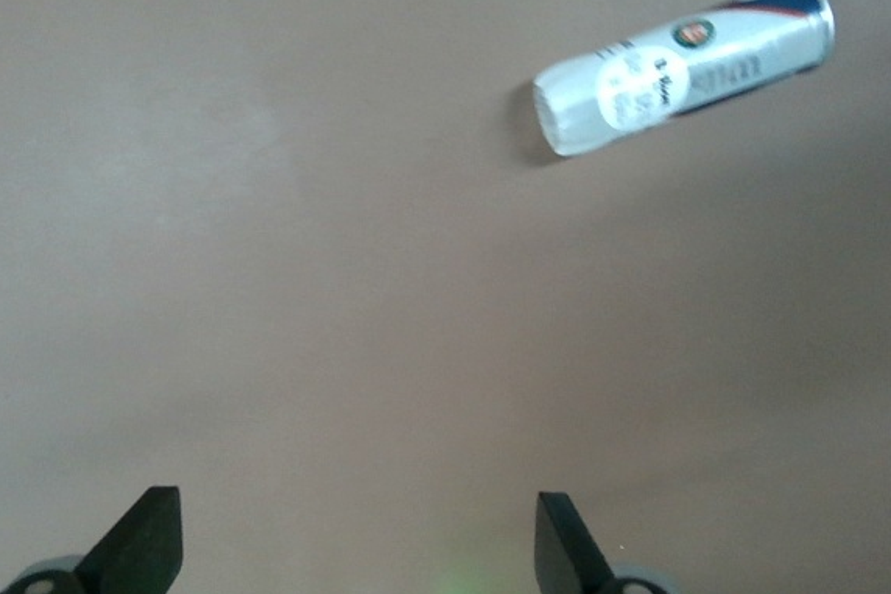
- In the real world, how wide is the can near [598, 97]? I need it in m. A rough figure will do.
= 0.07
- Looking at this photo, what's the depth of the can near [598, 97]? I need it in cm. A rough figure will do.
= 46
